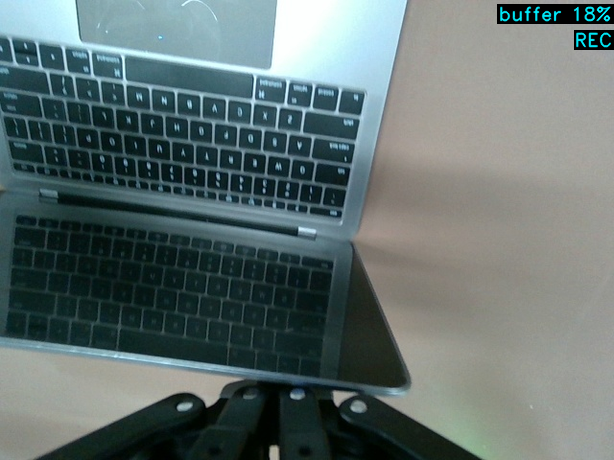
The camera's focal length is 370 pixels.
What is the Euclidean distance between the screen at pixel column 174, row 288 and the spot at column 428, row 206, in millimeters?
My estimate is 213 mm.
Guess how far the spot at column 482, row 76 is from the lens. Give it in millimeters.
Depth: 267 mm.
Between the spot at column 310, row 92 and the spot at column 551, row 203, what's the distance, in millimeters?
217 mm or so.
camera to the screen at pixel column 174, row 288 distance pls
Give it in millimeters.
The screen at pixel column 174, row 288 sits about 192 mm away.
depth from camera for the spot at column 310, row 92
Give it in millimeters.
I'd say 269 mm.
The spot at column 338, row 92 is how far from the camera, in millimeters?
I'd estimate 269 mm.
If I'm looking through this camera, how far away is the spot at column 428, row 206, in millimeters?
I'd estimate 310 mm.
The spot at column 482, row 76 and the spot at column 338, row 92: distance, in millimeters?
Roughly 105 mm.
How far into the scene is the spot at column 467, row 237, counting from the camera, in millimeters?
Roughly 321 mm.
